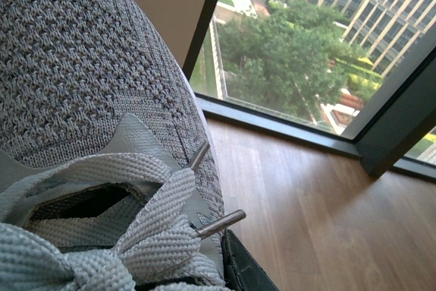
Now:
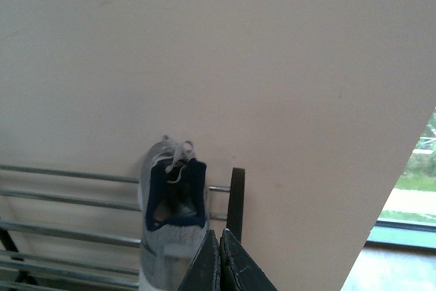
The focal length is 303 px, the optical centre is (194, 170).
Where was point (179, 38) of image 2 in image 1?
out of view
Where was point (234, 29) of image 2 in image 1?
out of view
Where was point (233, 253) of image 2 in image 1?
on the gripper
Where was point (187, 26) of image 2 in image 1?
out of view
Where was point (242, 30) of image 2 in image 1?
out of view
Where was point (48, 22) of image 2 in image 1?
out of view
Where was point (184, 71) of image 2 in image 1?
out of view
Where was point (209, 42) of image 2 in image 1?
out of view
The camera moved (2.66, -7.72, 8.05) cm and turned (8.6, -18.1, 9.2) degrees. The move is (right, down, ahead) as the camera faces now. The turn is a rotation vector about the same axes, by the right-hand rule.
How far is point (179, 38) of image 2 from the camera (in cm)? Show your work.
In image 1: out of view, so can't triangulate
Depth by eye ~ 38.2 cm
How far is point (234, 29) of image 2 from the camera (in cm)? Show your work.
In image 1: out of view, so can't triangulate
Depth by eye ~ 36.8 cm
